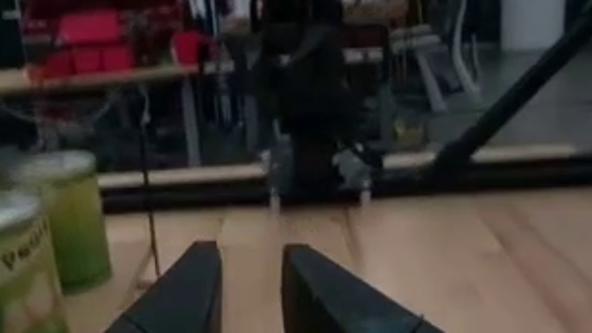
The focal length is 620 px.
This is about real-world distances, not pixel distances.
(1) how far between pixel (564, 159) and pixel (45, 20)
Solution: 141.9 in
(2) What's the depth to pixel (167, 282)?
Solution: 3.4 in
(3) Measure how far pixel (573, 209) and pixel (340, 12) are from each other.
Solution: 13.3 in
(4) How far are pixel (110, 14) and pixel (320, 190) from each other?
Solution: 125.7 in
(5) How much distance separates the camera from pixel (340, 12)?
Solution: 24.0 in
